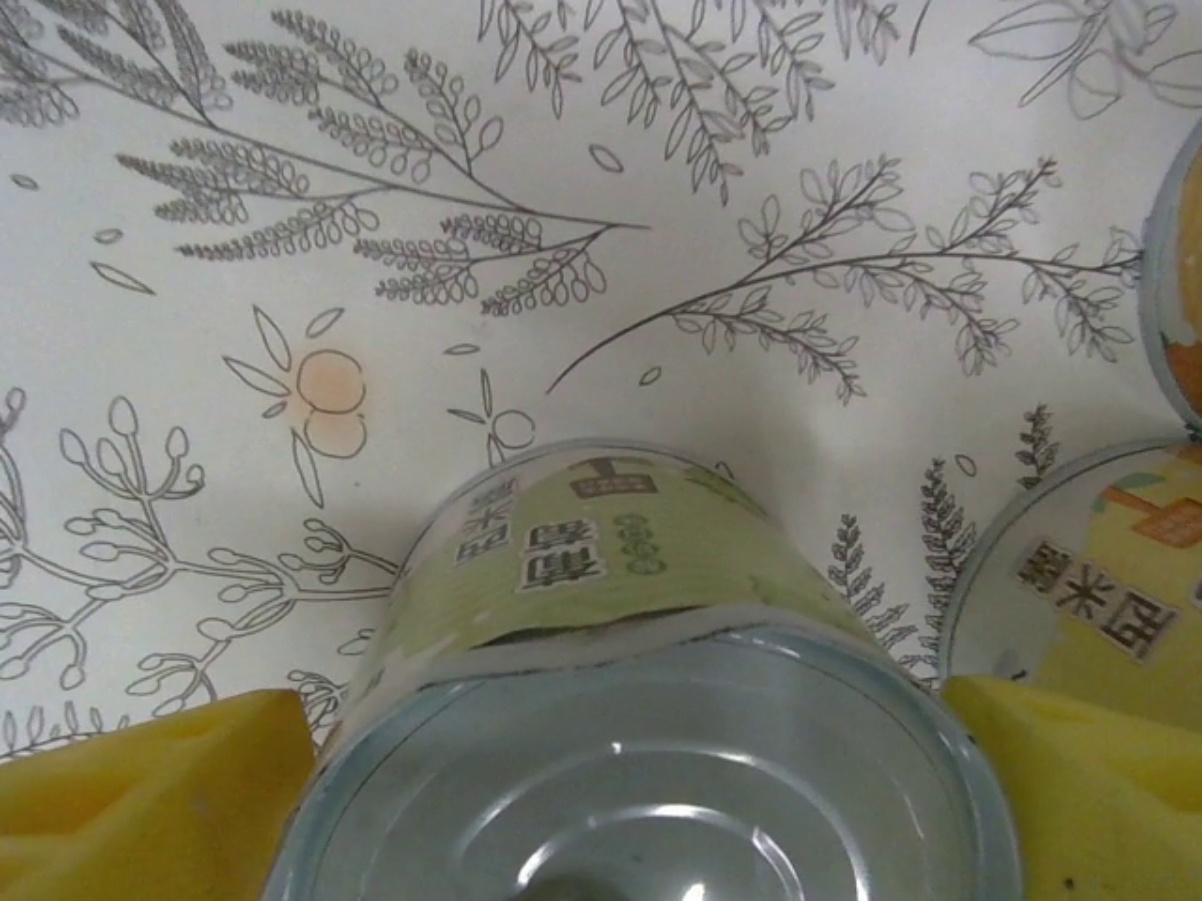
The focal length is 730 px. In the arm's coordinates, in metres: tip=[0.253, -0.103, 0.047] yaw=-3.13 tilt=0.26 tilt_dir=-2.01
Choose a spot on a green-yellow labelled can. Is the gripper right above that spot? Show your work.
Green-yellow labelled can: pixel (620, 565)
Spot straight below the gripper: (621, 719)
Gap right in the image ≈ -0.002 m
Gap up in the image ≈ 0.028 m
Image right, in the arm's axes = (cos(yaw), sin(yaw)) = (cos(-3.13), sin(-3.13)) = (-1.000, -0.012)
Image up, in the arm's axes = (-sin(yaw), cos(yaw)) = (0.012, -1.000)
Move = gap right × image right + gap up × image up = -0.002 × (-1.000, -0.012) + 0.028 × (0.012, -1.000) = (0.002, -0.028) m
Target = tip + move = (0.253, -0.103) + (0.002, -0.028) = (0.255, -0.131) m
Length of the move = √(0.002² + (-0.028)²) = 0.028 m
Lined up (within 0.02 m)? 0.028 ≥ 0.02, so no
